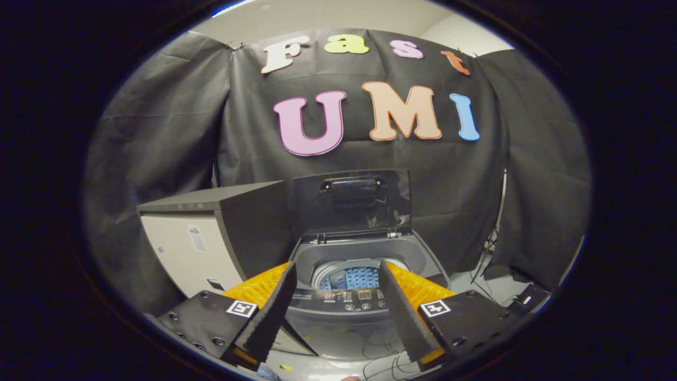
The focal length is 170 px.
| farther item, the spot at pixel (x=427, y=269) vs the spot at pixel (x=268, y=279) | The spot at pixel (x=427, y=269) |
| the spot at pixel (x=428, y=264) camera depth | 0.326 metres |
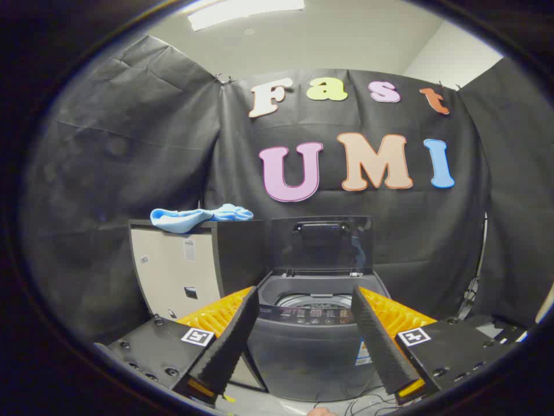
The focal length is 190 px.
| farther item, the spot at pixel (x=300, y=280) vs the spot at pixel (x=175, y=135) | The spot at pixel (x=175, y=135) |
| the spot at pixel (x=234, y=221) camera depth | 0.442 metres |
